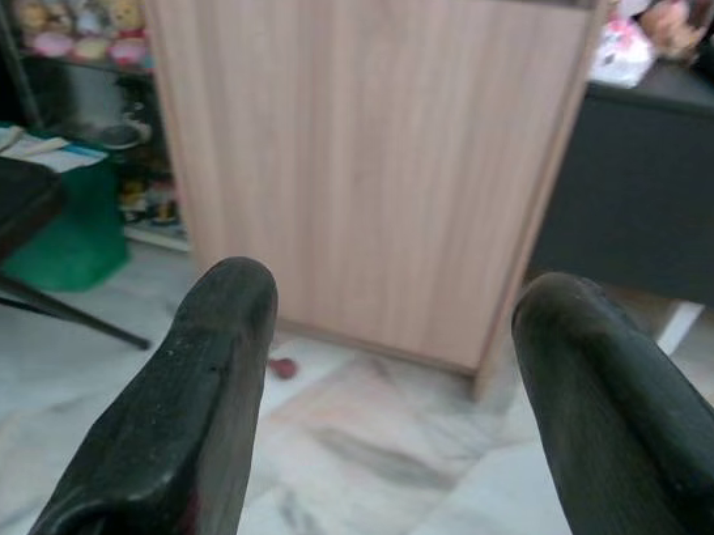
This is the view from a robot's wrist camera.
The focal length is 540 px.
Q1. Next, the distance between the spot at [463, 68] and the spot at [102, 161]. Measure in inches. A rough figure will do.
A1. 32 in

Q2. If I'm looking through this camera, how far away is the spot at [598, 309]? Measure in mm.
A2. 85 mm

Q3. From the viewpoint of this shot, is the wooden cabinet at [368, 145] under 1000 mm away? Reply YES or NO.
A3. YES

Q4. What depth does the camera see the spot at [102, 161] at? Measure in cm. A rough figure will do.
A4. 111 cm

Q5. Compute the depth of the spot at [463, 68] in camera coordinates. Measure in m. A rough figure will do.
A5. 0.63 m

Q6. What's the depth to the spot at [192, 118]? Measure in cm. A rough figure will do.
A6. 78 cm

